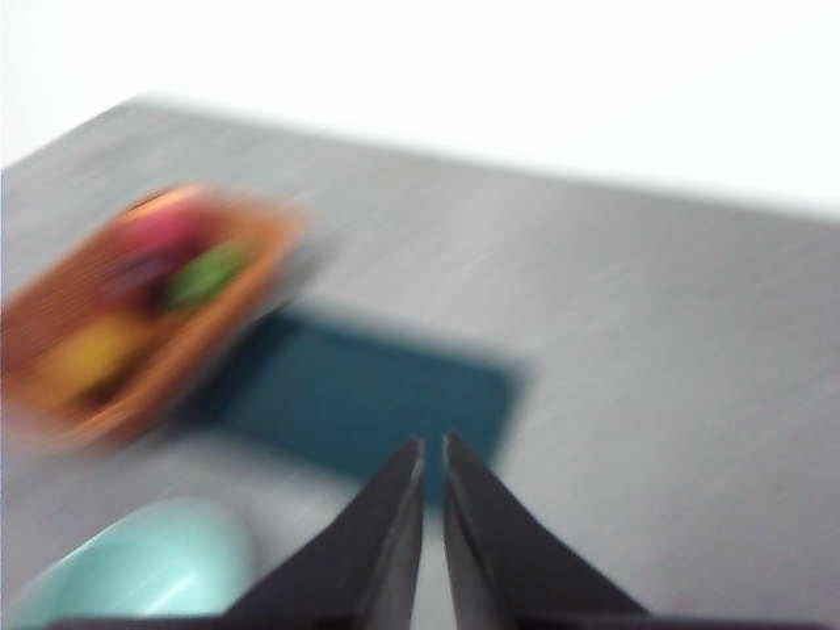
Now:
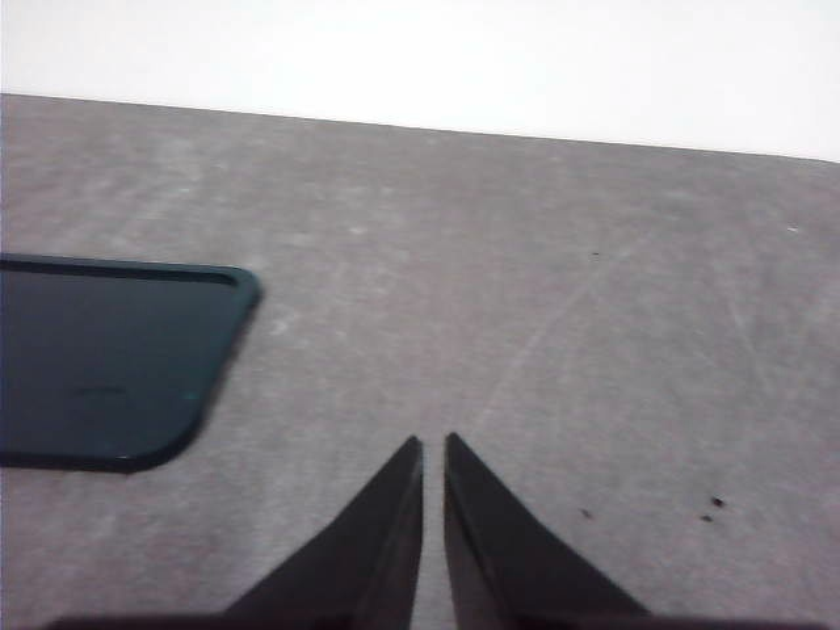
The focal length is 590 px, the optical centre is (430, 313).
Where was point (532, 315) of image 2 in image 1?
[741, 443]
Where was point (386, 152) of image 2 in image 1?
[639, 223]
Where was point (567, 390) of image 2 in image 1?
[754, 525]
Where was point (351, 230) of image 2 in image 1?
[600, 321]
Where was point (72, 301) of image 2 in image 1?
[413, 373]
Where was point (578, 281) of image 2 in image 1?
[792, 411]
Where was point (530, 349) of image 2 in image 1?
[732, 478]
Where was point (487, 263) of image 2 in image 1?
[712, 376]
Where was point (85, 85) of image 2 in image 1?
[401, 131]
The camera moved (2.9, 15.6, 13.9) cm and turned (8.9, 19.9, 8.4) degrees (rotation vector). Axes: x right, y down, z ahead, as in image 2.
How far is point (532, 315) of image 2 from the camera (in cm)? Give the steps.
In image 1: (741, 443)
Lens distortion: small
Without the rotation = (741, 443) rotated by (-8.9, -19.9, -8.4) degrees = (539, 493)
Disparity in y = 493 - 315 = 178 px
Pixels from centre = 493 - 313 = 180 px
Depth = (focal length * move down - pixels from centre * move ahead) / disparity = (590 * 15.6 - 180 * 13.9) / 178 = (9204 - 2502) / 178 = 6702 / 178 = 37.7 cm
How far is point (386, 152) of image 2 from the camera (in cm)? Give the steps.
In image 1: (639, 223)
Lens distortion: small
Without the rotation = (639, 223) rotated by (-8.9, -19.9, -8.4) degrees = (417, 305)
Disparity in y = 305 - 152 = 153 px
Pixels from centre = 305 - 313 = -8 px
Depth = (focal length * move down - pixels from centre * move ahead) / disparity = (590 * 15.6 - (-8) * 13.9) / 153 = (9204 - (-111.2)) / 153 = 9315.2 / 153 = 60.9 cm
